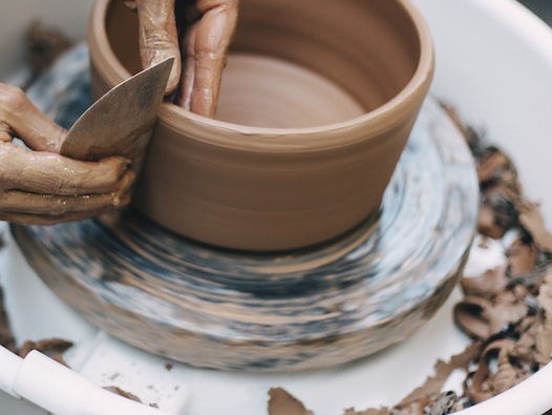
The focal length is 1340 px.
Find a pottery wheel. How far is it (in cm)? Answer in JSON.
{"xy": [266, 285], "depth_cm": 73.8}
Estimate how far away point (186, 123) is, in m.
0.69
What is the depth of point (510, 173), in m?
0.85
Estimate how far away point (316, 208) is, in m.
0.72
